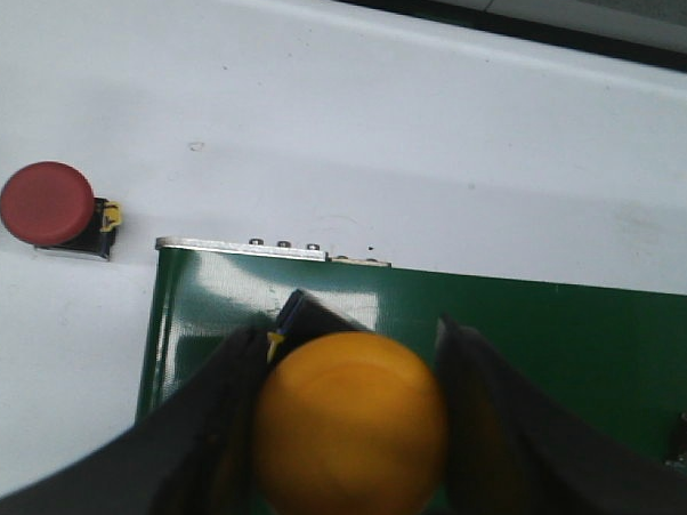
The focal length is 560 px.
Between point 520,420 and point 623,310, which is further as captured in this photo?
point 623,310

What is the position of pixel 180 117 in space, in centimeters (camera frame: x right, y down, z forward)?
(-9.9, -8.5, 34.0)

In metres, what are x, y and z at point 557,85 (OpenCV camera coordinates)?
(0.155, -0.125, 0.401)

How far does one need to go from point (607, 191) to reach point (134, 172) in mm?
316

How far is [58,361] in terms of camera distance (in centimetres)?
30.5

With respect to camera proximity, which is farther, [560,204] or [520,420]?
[560,204]

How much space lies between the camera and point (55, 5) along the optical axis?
1.099ft

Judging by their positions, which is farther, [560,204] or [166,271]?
[560,204]

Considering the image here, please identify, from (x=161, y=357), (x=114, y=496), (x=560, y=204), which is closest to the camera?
(x=114, y=496)

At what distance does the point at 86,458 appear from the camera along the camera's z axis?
74 mm

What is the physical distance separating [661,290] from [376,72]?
24.8 cm

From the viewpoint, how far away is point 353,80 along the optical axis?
0.369 m

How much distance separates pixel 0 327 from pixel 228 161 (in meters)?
0.152

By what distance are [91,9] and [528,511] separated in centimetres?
36.7

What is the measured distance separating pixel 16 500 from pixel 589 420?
0.282 metres

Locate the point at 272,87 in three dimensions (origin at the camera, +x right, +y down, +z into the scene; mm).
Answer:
(-46, -109, 355)

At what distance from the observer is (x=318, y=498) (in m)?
0.103

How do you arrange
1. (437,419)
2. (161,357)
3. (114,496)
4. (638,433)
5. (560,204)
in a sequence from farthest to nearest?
(560,204) > (638,433) > (161,357) > (437,419) > (114,496)

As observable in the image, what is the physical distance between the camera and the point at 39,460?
0.296 metres

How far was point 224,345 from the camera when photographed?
0.367 ft

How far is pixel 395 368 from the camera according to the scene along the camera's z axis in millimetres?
113

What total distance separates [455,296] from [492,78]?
18.8 centimetres

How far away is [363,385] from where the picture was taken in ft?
0.356
